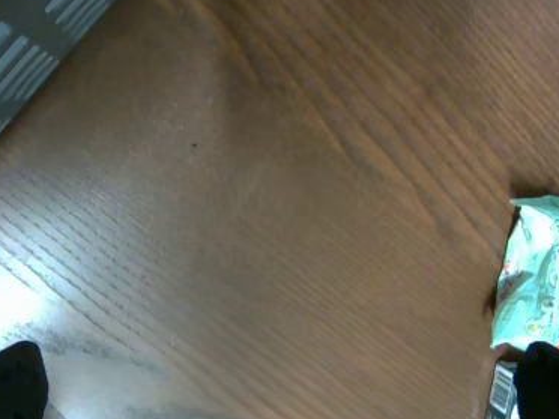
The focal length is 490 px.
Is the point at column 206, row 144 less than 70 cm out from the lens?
Yes
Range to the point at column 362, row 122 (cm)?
31.9 cm
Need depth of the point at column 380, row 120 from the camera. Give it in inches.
12.7 in
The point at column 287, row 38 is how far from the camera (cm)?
30.0 cm
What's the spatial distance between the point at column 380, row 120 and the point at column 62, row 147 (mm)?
198 mm
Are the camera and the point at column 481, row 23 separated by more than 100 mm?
Yes
